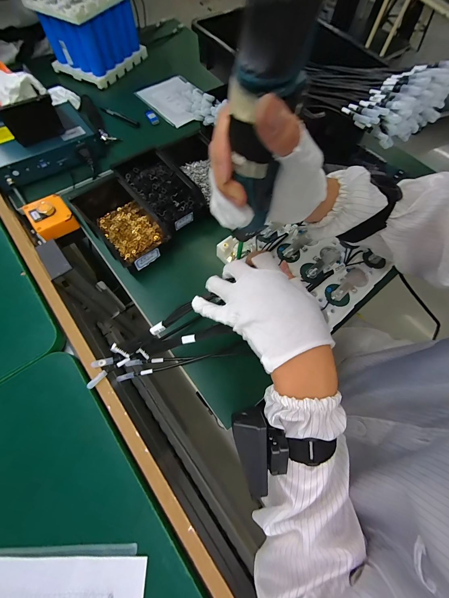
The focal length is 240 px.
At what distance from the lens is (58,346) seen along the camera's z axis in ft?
1.283

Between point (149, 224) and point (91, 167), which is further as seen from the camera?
point (91, 167)

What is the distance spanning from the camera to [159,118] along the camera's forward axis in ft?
2.158

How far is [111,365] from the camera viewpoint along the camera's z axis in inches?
14.57

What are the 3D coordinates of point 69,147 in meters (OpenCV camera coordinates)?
(-0.342, -0.335, 0.536)

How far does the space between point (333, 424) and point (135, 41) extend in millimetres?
1128

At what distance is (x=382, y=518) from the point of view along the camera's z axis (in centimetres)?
24.2

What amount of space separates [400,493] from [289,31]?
346 millimetres

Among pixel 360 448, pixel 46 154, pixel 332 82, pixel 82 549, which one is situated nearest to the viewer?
pixel 82 549

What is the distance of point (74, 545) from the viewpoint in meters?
0.281

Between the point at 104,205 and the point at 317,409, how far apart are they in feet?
1.803

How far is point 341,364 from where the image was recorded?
0.463 meters

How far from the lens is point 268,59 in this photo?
121 millimetres

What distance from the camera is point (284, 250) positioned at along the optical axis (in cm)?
33.5

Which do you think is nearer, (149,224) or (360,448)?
(360,448)

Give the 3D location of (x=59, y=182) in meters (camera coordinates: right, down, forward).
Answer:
(-0.376, -0.264, 0.552)

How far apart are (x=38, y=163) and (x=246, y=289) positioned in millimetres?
578

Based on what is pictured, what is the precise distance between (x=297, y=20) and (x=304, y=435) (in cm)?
26.6

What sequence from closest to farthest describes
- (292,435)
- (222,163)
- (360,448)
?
1. (222,163)
2. (292,435)
3. (360,448)

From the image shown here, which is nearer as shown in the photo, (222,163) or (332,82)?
(222,163)

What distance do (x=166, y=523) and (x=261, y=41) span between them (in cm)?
44.6

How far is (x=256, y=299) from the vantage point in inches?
9.78

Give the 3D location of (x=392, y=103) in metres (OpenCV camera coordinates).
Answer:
(0.272, -0.317, 0.393)
